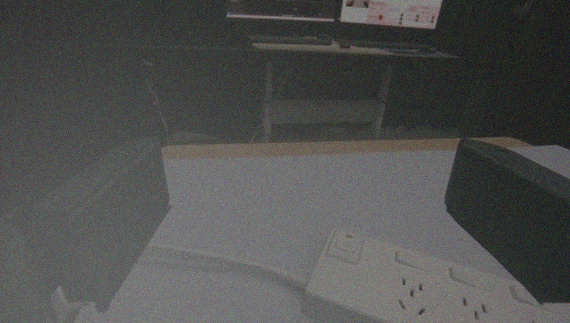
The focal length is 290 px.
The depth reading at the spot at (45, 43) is 96.7 cm.
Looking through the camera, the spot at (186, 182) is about 39.9 cm away.
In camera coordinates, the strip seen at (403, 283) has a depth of 23.8 cm.
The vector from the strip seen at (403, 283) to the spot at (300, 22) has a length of 162.1 cm.
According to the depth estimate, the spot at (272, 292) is 24.8 cm from the camera.
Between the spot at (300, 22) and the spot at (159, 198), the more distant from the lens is the spot at (300, 22).
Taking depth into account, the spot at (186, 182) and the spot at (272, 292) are 21.2 cm apart.
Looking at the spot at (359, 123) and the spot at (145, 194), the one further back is the spot at (359, 123).
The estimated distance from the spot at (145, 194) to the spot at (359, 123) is 203.7 cm.
